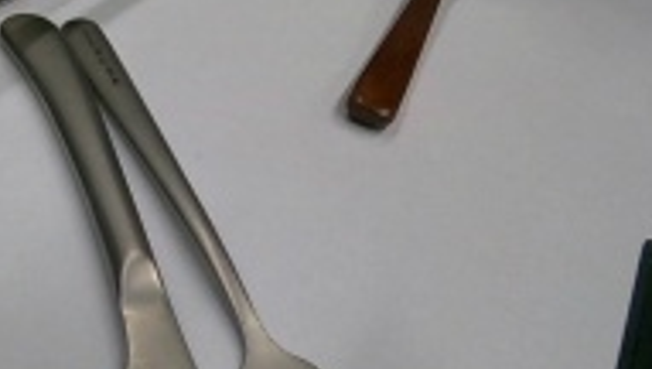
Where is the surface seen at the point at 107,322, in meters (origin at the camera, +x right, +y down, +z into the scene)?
(-0.049, 0.031, 0.161)

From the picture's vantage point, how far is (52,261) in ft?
0.554

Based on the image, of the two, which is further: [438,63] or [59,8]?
[438,63]

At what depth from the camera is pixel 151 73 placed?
0.229m

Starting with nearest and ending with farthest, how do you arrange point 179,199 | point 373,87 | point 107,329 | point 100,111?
point 107,329 → point 179,199 → point 100,111 → point 373,87

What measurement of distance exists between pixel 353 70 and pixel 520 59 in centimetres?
6.8

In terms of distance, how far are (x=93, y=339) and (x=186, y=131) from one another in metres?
0.076

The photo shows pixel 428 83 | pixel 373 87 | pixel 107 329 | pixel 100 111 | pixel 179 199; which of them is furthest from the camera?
pixel 428 83

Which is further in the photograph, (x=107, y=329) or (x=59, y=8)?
(x=59, y=8)

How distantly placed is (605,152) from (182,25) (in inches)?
5.69

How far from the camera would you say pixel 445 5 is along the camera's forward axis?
12.02 inches

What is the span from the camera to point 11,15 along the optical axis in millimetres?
232

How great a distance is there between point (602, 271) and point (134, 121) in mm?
135

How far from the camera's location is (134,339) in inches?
6.24

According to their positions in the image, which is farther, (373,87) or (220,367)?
(373,87)

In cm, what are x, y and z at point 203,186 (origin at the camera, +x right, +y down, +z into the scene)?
(-3.4, 0.0, 20.0)

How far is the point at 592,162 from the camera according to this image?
9.93 inches

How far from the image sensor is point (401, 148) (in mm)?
233

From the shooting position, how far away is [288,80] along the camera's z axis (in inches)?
9.64

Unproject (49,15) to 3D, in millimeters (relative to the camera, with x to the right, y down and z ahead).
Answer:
(-92, -57, 238)

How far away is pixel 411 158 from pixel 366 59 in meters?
0.050

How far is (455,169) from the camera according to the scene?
0.765 ft

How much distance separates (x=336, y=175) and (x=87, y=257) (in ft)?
0.254
